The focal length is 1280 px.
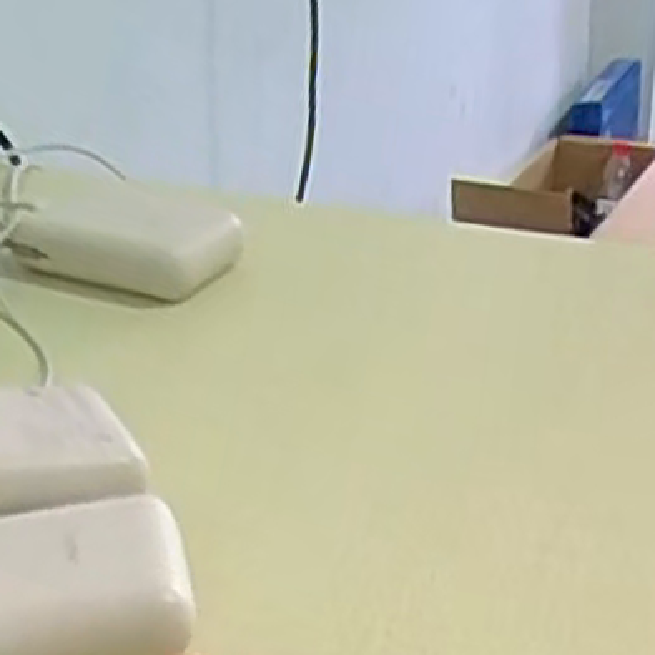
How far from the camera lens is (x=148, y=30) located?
4.760ft

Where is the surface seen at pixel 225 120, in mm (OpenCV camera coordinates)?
(-122, -247, 1530)

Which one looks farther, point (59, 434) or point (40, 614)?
point (59, 434)

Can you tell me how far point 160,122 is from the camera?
1.54 metres

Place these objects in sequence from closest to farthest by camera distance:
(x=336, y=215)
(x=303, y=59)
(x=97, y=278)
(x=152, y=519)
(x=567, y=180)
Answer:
1. (x=152, y=519)
2. (x=97, y=278)
3. (x=336, y=215)
4. (x=303, y=59)
5. (x=567, y=180)

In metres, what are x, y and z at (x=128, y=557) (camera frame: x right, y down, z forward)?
(-0.058, 0.067, 0.375)

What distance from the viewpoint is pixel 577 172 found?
7.320 feet

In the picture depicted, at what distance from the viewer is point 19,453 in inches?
16.63

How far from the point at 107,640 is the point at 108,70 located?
1.22 meters

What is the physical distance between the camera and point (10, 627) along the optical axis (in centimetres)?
35.7

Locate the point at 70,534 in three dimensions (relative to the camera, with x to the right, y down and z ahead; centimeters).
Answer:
(-7.7, 6.2, 38.7)

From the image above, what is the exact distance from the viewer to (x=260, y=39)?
4.647 ft

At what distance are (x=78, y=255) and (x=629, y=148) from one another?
1793 mm

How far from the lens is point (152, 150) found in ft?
5.14

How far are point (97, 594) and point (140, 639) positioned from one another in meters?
0.02

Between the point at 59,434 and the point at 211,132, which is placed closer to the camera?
the point at 59,434

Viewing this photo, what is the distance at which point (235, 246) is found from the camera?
2.058ft

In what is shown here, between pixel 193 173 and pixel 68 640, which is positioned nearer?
pixel 68 640

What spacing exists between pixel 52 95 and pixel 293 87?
29.5 cm

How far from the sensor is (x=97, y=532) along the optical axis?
0.39 m

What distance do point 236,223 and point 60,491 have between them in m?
0.24

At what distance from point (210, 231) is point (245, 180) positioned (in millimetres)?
978

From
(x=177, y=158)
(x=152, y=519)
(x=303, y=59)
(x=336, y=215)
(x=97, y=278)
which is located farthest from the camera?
(x=177, y=158)
